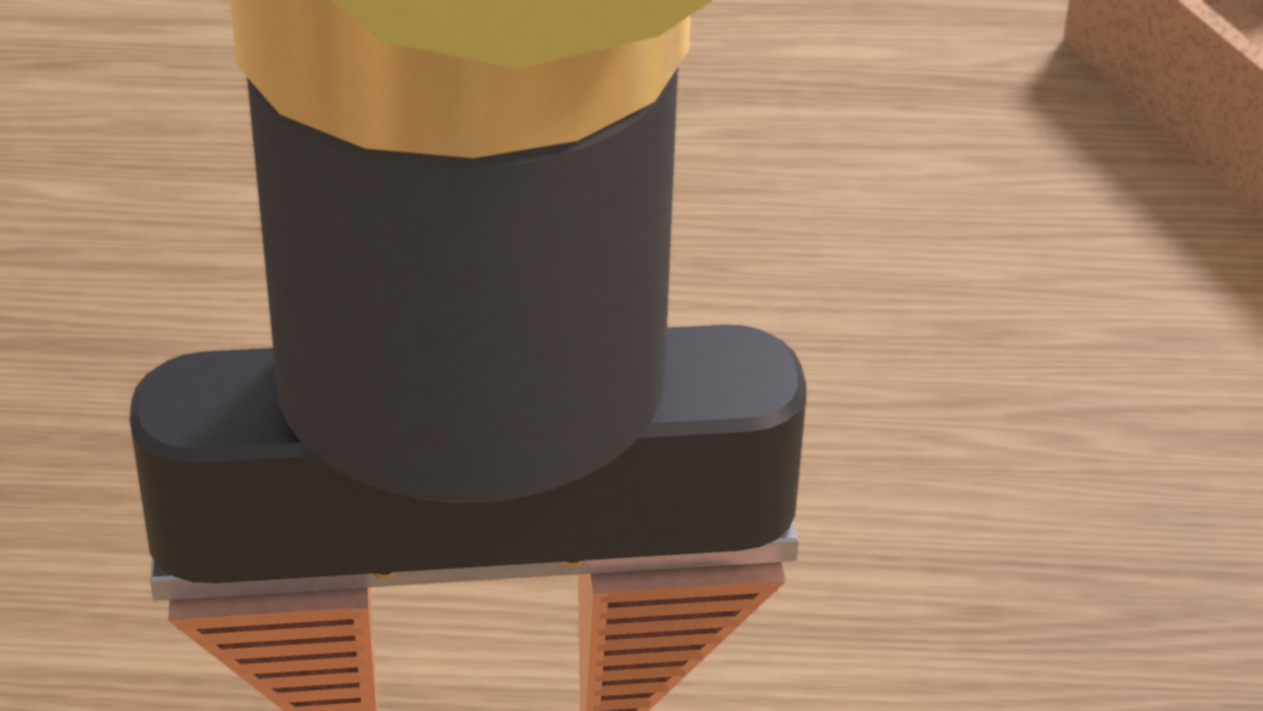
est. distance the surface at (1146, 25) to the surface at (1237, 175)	3.7 inches
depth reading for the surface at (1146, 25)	45.8 inches
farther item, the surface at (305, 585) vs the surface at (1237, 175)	the surface at (1237, 175)
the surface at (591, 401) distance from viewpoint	14.5 inches
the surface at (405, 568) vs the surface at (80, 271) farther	the surface at (80, 271)
